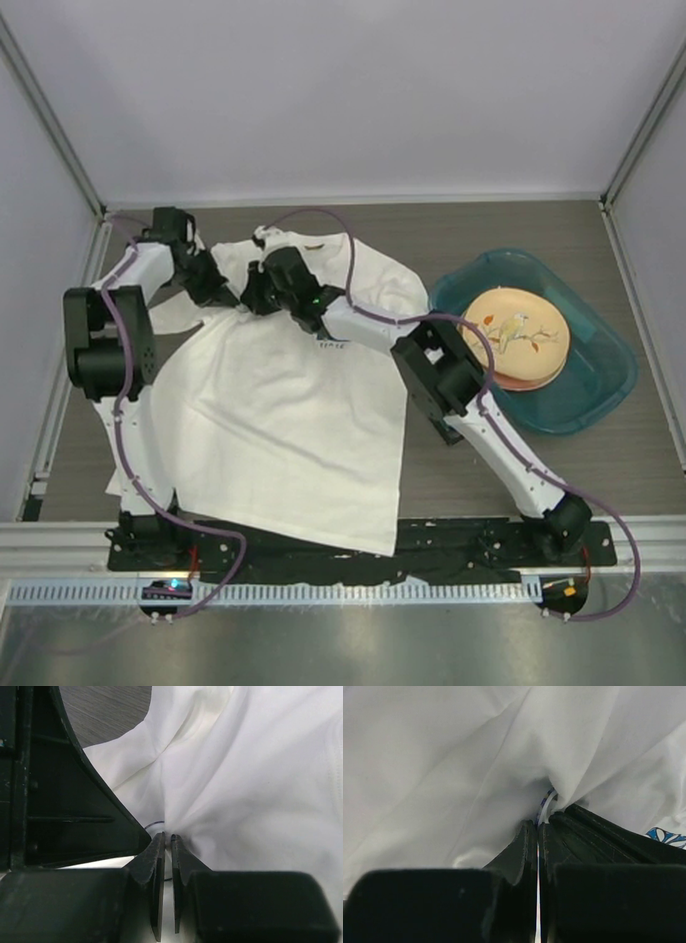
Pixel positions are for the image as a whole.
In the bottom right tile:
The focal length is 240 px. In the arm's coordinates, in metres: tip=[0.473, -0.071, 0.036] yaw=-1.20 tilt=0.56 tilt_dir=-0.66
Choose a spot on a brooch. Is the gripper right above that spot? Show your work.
Brooch: pixel (546, 805)
Where the gripper would land: (527, 813)
Offset right in the picture ≈ 0.011 m
Offset up in the picture ≈ 0.008 m
Picture right, in the arm's axes = (cos(yaw), sin(yaw)) = (cos(-1.20), sin(-1.20)) = (0.362, -0.932)
Picture up, in the arm's axes = (-sin(yaw), cos(yaw)) = (0.932, 0.362)
Move = offset right * picture right + offset up * picture up = 0.011 * (0.362, -0.932) + 0.008 * (0.932, 0.362) = (0.011, -0.007) m
Goal = tip + move = (0.473, -0.071) + (0.011, -0.007) = (0.484, -0.078) m
Distance to move = sqrt(0.011^2 + (-0.007)^2) = 0.013 m
Lined up (within 0.02 m)? 0.013 < 0.02, so yes
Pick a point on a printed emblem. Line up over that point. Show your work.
Printed emblem: pixel (667, 836)
Where the gripper would land: (527, 813)
Offset right in the picture ≈ 0.167 m
Offset up in the picture ≈ -0.091 m
Picture right, in the arm's axes = (cos(yaw), sin(yaw)) = (cos(-1.20), sin(-1.20)) = (0.362, -0.932)
Picture up, in the arm's axes = (-sin(yaw), cos(yaw)) = (0.932, 0.362)
Move = offset right * picture right + offset up * picture up = 0.167 * (0.362, -0.932) + (-0.091) * (0.932, 0.362) = (-0.024, -0.189) m
Goal = tip + move = (0.473, -0.071) + (-0.024, -0.189) = (0.449, -0.260) m
Distance to move = sqrt((-0.024)^2 + (-0.189)^2) = 0.191 m
Lined up already (within 0.02 m)? 0.191 >= 0.02, so no
